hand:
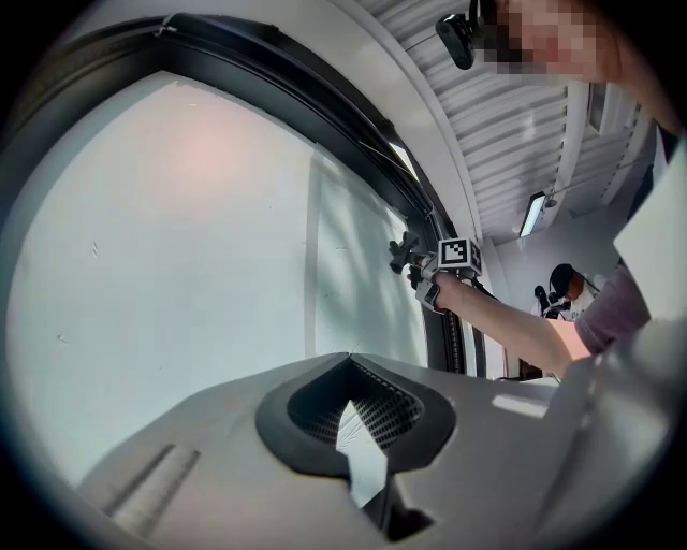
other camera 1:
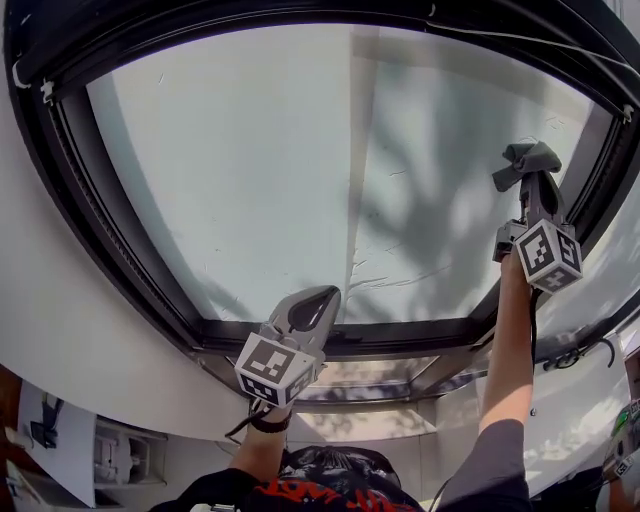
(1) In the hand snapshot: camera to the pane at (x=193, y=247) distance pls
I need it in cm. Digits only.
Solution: 12.1
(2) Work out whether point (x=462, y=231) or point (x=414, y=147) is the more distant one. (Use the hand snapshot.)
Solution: point (x=462, y=231)
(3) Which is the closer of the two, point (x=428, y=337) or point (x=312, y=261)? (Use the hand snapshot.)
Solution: point (x=312, y=261)
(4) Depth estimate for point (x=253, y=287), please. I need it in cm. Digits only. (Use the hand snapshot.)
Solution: 15.6
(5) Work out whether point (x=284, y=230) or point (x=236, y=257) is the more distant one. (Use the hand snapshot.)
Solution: point (x=284, y=230)
